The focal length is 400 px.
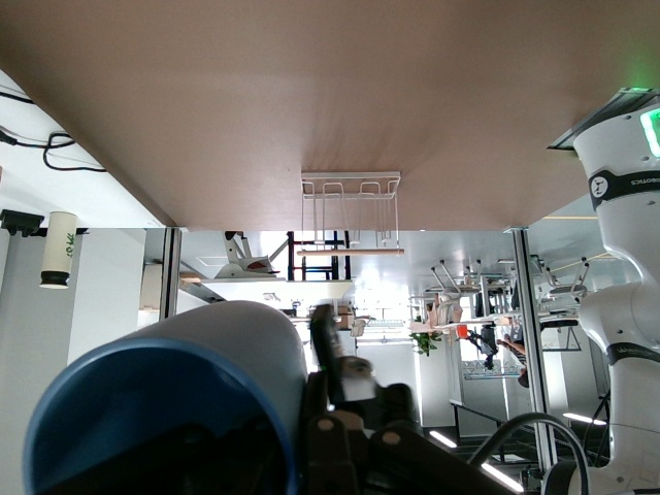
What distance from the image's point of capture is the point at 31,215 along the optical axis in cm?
117.4

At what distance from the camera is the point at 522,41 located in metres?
0.521

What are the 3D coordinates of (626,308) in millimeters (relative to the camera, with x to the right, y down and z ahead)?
(489, 99, 658)

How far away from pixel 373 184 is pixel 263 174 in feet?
0.858

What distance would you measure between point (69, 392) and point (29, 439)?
1.5 centimetres

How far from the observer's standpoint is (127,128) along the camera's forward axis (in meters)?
0.716

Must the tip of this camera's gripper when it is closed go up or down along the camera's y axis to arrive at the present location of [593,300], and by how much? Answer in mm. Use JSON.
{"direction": "down", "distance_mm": 35}

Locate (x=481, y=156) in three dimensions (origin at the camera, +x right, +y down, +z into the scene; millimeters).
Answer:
(313, -196, 839)

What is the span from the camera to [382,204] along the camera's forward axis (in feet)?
3.538

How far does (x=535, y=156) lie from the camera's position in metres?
0.837

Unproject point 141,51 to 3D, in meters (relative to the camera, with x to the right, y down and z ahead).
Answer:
(-0.255, -0.265, 0.528)

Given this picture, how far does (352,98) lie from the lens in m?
0.637

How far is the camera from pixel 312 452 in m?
0.103

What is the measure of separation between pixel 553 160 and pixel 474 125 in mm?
263

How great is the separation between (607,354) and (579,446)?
1.566 ft

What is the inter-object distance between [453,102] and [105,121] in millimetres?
597

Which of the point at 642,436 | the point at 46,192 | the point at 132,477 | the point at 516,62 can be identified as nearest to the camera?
the point at 132,477

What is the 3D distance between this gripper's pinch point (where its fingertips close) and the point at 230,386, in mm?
43

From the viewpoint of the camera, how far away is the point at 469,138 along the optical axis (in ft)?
2.513

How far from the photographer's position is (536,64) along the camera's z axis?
1.847 feet

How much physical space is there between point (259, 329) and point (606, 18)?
0.585m

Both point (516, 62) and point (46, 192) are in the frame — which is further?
point (46, 192)

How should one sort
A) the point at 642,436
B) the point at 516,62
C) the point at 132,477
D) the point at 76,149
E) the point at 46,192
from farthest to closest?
the point at 46,192
the point at 76,149
the point at 642,436
the point at 516,62
the point at 132,477

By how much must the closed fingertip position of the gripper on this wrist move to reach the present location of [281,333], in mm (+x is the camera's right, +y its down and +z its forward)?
(-9, -27, -7)

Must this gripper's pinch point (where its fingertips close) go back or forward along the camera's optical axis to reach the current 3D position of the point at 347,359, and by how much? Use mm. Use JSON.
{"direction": "forward", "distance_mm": 188}

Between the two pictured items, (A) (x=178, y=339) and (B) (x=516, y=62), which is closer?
(A) (x=178, y=339)

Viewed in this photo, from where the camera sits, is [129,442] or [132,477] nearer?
[132,477]
